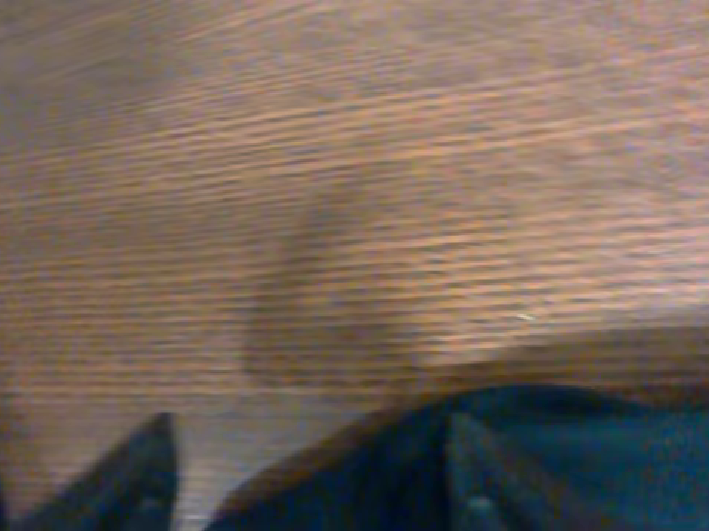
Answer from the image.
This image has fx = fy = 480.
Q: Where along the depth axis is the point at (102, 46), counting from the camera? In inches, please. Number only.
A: 4.9
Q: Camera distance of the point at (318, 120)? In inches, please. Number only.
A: 4.3
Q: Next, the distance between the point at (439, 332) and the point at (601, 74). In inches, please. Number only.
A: 2.4
